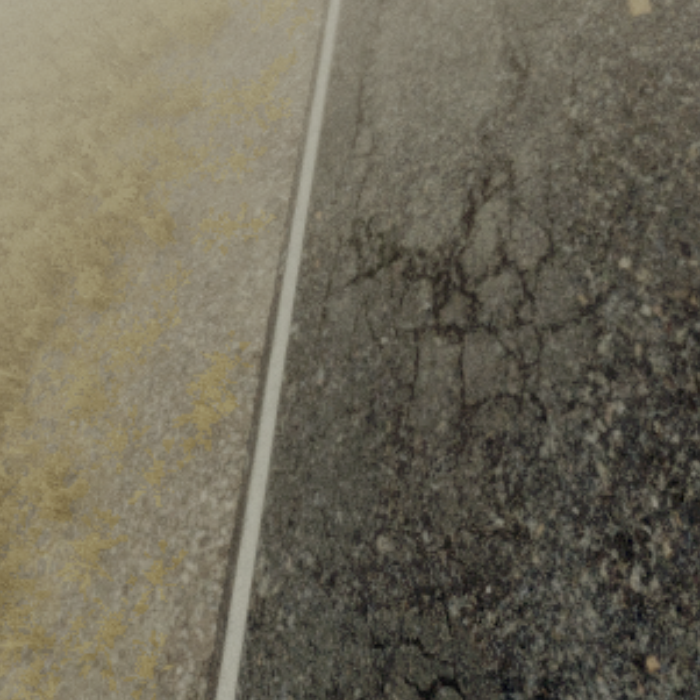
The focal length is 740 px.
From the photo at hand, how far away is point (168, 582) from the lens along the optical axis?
6680 millimetres

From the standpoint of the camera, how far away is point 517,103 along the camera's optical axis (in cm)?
687

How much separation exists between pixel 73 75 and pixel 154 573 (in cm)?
802

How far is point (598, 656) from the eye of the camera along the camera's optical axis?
4.76m

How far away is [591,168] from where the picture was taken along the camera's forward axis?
20.2 feet

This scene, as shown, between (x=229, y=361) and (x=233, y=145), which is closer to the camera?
(x=229, y=361)

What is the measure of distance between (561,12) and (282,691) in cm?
647

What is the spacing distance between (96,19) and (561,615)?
12088mm

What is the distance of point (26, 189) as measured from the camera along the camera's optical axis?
10.9 m

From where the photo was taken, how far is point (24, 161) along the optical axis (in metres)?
11.1

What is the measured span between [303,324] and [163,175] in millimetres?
3508

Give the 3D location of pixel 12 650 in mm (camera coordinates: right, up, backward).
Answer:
(-2938, -2504, -7123)

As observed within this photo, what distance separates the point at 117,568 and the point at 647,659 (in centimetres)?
440

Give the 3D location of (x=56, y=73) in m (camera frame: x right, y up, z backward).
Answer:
(-4.76, 4.51, -11.43)

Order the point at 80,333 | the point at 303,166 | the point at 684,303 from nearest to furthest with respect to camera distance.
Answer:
the point at 684,303, the point at 303,166, the point at 80,333

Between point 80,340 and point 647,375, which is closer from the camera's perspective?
point 647,375

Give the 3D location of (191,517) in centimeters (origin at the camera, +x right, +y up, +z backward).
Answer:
(-137, -136, -685)

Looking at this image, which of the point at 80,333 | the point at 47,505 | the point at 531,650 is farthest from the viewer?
the point at 80,333

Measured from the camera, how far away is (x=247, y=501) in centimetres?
649

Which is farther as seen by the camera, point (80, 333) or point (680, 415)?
point (80, 333)

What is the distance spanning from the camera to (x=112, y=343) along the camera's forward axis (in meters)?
8.26

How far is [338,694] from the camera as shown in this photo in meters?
5.44

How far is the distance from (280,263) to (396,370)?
6.69ft
